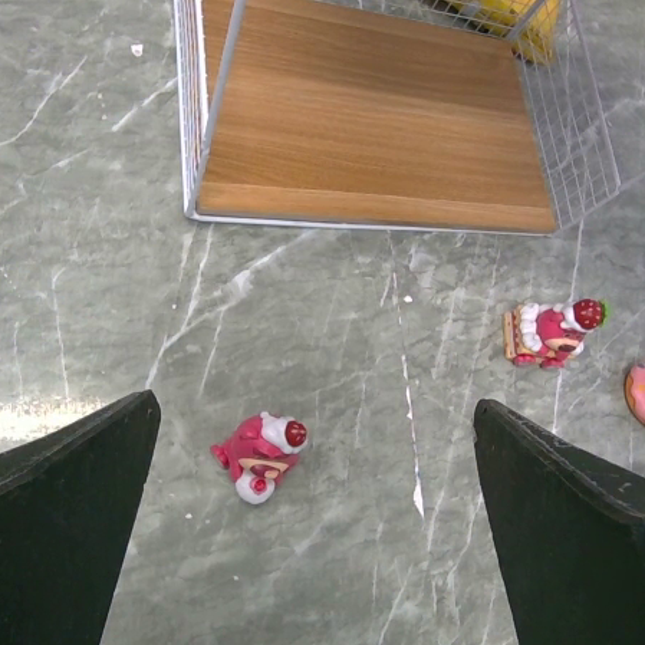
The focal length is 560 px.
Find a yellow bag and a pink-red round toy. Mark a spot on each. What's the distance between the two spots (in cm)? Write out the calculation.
Yellow bag: at (496, 15), depth ≈ 49.8 cm
Pink-red round toy: at (262, 450), depth ≈ 29.1 cm
Difference across the image ≈ 39.3 cm
Depth difference = 49.8 − 29.1 = 20.7 cm
Total distance = √(difference across the image² + depth difference²) = √(39.3² + 20.7²) = 44.4 cm
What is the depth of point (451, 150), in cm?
44.6
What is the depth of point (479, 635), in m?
0.361
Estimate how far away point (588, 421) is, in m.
0.439
